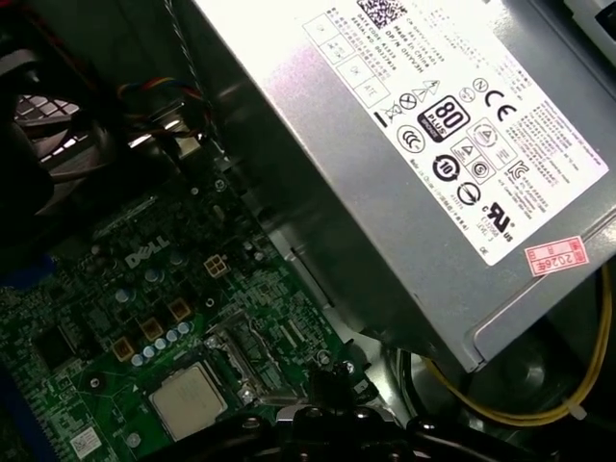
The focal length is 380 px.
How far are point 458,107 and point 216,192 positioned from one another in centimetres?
16.7

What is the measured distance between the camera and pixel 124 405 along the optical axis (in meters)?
0.207

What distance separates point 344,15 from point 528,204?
2.65 inches

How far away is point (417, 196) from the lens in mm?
91

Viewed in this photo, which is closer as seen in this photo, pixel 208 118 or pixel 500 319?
pixel 500 319

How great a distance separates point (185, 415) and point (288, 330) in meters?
0.071

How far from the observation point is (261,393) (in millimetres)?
212

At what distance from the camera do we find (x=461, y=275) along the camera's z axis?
0.088 metres

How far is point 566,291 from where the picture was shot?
0.293 feet

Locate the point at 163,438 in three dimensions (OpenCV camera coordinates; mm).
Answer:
(-79, 110, 205)

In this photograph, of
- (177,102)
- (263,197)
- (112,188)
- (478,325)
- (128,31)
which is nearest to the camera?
(478,325)

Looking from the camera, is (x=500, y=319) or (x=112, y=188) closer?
(x=500, y=319)

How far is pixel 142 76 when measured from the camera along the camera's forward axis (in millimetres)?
157

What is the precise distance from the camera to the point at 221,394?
207mm

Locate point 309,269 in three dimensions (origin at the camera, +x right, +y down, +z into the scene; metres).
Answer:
(0.001, 0.020, 0.232)

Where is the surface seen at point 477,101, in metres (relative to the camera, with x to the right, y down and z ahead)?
(0.043, -0.034, 0.097)

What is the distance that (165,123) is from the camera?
20.1cm

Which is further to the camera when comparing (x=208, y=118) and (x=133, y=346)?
(x=133, y=346)

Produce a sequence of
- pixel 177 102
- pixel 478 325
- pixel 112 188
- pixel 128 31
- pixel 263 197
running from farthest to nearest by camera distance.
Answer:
pixel 263 197, pixel 177 102, pixel 112 188, pixel 128 31, pixel 478 325

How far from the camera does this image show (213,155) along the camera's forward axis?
0.242 metres

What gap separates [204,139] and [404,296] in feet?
0.626
